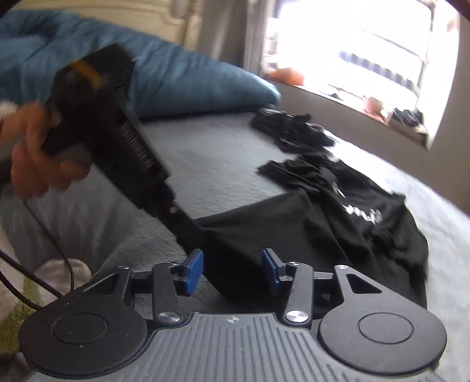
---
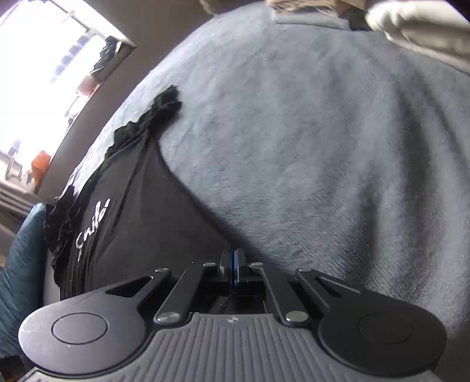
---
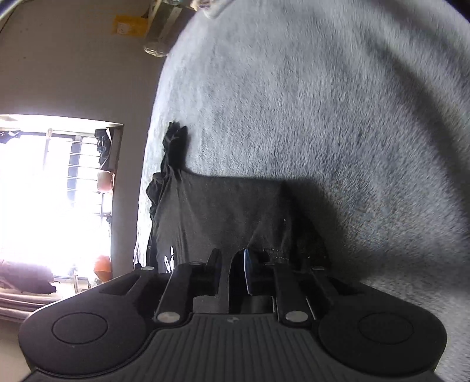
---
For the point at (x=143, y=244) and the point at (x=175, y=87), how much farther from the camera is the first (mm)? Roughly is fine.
Approximately 238 mm.
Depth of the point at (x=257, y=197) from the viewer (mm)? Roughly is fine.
Approximately 190 mm.
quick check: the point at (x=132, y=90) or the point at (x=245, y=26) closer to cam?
The point at (x=245, y=26).
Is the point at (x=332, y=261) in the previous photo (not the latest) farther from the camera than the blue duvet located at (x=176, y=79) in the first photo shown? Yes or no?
No.
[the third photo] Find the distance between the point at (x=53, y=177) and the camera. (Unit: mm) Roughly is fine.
Approximately 1692 mm.
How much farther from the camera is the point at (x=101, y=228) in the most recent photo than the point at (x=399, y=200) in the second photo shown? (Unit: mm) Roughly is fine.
1904 mm.
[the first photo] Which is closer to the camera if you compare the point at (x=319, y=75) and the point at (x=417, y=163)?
The point at (x=417, y=163).
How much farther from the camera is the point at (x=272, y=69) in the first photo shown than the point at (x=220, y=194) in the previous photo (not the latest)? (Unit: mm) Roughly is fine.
1392 mm.
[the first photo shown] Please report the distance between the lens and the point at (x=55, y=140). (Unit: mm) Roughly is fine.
Approximately 125 mm.
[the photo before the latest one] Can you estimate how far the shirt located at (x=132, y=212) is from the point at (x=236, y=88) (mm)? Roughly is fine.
Approximately 236 mm.
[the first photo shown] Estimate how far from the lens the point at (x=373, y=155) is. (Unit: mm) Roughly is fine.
Approximately 772 mm.
